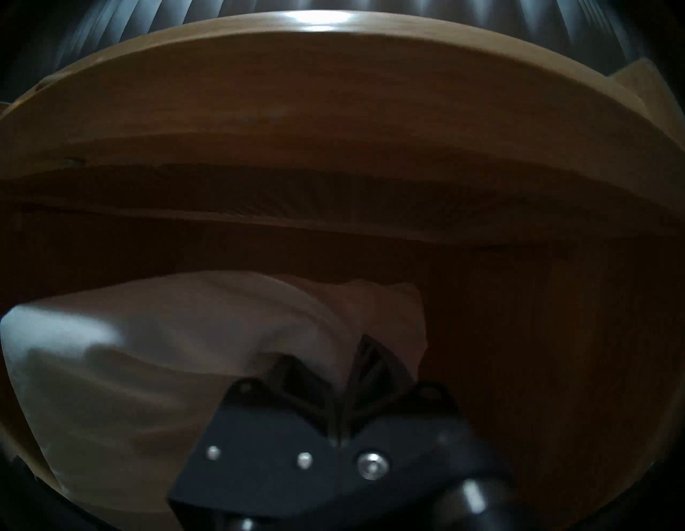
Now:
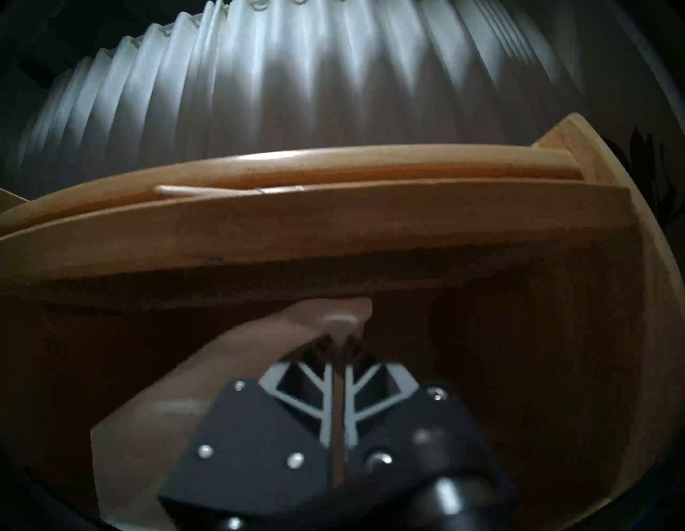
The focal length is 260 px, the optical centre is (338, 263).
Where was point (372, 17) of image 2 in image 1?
out of view
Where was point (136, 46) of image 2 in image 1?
out of view
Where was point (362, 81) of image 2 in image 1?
[426, 2]
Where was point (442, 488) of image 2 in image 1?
on the gripper
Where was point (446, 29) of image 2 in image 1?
out of view
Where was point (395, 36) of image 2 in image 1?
out of view
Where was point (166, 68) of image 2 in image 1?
out of view
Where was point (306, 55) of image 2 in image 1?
out of view
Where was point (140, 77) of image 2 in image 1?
out of view
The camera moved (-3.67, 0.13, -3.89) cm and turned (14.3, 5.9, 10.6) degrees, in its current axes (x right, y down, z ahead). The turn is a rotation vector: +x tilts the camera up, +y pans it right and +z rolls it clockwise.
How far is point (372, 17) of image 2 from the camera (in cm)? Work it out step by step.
Same point in image 1: out of view, so can't triangulate
Depth ≈ 113.6 cm
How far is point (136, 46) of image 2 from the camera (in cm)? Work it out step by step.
Same point in image 1: out of view, so can't triangulate
Depth ≈ 123.6 cm
